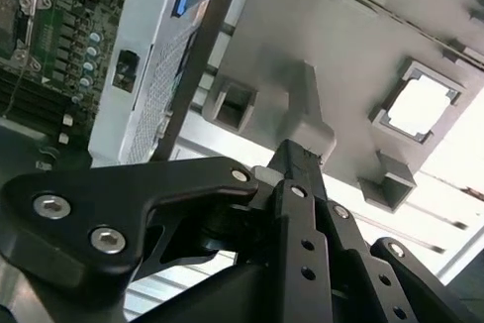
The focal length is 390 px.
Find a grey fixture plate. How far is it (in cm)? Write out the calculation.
Pixel: (292, 22)
Edges: (246, 2), (471, 101)
Apparent span = √((471 − 246)² + (101 − 2)²) = 246 px
Physical span ≈ 21.6 cm
Depth = focal length × physical span ÷ apparent span = 390 × 21.6 ÷ 246 = 34.2 cm
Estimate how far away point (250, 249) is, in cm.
11.1
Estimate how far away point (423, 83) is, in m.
0.33
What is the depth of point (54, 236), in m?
0.07
